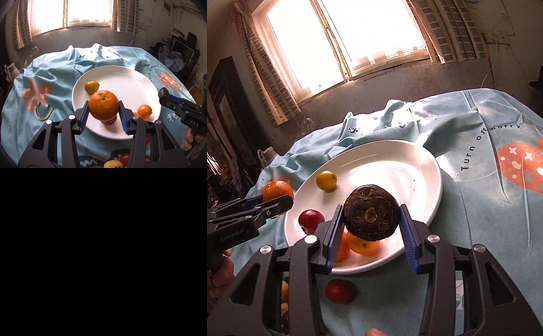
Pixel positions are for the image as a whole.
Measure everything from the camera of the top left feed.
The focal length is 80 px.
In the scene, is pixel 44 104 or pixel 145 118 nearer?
pixel 145 118

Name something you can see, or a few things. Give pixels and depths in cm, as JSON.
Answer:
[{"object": "brown fruit", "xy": [163, 92], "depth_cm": 13.1}, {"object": "white plate", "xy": [129, 82], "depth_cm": 27.7}, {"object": "yellow fruit", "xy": [91, 87], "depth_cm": 21.2}]

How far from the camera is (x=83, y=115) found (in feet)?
0.275

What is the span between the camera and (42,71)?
9.35 inches

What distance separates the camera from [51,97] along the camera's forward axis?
190mm

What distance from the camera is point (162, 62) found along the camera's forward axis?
78.8 cm

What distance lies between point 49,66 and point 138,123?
16.64 inches

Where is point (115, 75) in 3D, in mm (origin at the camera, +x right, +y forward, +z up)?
(43, 295, 24)

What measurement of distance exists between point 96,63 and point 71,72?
0.103 m

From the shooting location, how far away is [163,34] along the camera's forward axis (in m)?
0.895

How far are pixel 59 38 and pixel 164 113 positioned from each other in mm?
1099

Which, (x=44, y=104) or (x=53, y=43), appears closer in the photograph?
(x=44, y=104)

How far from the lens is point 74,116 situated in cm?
7.6

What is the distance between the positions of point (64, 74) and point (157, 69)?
0.427 meters

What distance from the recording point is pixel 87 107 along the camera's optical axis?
10.2cm

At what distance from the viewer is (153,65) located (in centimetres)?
36.4

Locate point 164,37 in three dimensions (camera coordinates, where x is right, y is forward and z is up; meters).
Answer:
(1.066, 0.919, 0.786)

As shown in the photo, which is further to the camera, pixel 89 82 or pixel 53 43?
pixel 53 43
